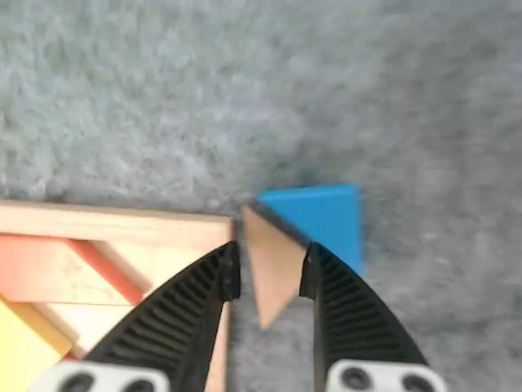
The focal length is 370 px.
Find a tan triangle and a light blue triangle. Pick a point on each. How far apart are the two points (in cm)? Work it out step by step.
Tan triangle: at (276, 255), depth: about 14.0 cm
Light blue triangle: at (323, 211), depth: about 13.1 cm
Gap in the image plane: about 2.4 cm
Depth gap = 14.0 - 13.1 = 0.9 cm
Total distance = sqrt(gap in the image plane^2 + depth gap^2) = sqrt(2.4^2 + 0.9^2) = 2.6 cm
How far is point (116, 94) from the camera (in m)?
0.132
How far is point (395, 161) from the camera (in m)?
0.136
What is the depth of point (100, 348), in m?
0.079
